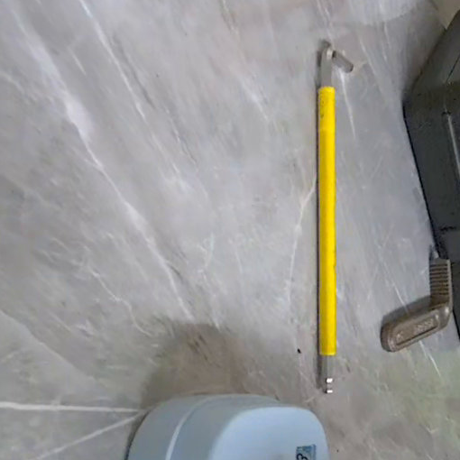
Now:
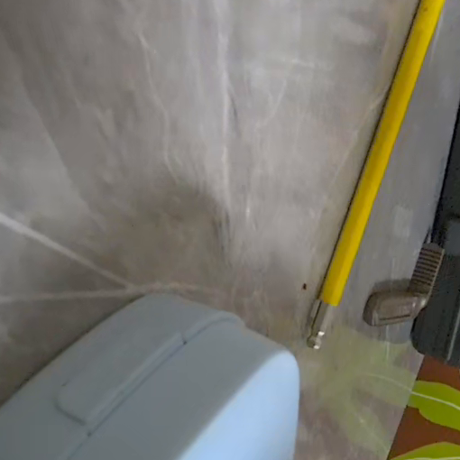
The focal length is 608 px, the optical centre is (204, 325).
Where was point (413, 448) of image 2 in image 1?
out of view
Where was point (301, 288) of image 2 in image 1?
[296, 353]
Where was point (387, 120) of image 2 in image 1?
[323, 203]
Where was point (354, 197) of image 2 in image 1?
[319, 267]
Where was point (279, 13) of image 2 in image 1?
[187, 200]
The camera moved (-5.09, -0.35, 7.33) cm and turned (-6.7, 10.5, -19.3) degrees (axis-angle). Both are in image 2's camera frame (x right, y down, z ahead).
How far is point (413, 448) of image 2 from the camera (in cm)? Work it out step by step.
In image 1: out of view, so can't triangulate
Depth ≈ 67.1 cm
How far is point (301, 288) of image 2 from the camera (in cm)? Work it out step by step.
In image 1: (296, 353)
Lens distortion: small
Corrected for the turn = (296, 353) rotated by (6.7, -10.5, 19.3) degrees = (183, 293)
Shift in x = 183 - 301 = -118 px
Pixels from centre = 183 - 204 = -21 px
Depth = (focal length × move right - pixels from centre × move ahead) / shift = (608 × (-5.09) - (-21) × 7.33) / (-118) = (-3094.72 - (-153.93)) / (-118) = -2940.79 / (-118) = 24.9 cm
